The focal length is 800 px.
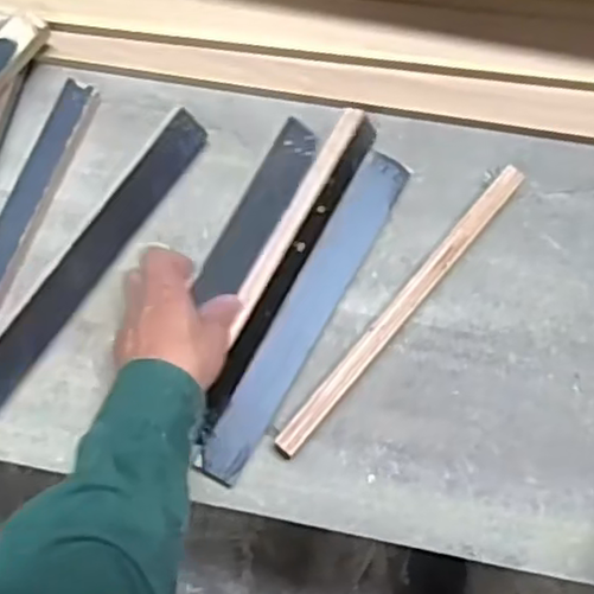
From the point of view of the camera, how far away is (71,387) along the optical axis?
0.64 m

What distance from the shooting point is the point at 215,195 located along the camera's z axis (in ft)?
2.24

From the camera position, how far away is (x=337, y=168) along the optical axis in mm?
650

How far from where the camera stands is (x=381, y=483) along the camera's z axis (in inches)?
24.42

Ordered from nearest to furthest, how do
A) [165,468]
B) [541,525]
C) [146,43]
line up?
1. [165,468]
2. [541,525]
3. [146,43]

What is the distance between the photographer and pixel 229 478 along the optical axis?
0.60m

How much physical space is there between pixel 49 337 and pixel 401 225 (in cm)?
29.8

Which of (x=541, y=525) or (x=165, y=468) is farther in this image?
(x=541, y=525)

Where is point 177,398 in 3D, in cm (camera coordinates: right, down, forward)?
(-7.5, 6.5, 50.0)

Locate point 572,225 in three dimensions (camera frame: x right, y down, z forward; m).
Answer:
(0.229, -0.058, 0.671)

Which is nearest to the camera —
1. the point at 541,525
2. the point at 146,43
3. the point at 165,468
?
the point at 165,468

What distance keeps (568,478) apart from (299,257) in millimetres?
275

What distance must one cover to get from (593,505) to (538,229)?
22.7cm

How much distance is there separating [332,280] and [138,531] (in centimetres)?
28.7

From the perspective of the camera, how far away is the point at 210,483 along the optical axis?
0.62 metres

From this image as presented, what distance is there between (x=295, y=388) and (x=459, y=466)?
0.14 meters

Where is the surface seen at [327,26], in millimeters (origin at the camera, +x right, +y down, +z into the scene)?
(25, -223, 681)

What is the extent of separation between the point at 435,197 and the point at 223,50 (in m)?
0.22

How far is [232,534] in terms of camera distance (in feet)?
4.28

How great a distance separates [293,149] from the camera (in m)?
0.65

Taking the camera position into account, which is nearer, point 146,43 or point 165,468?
point 165,468

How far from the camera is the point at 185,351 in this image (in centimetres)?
52.4
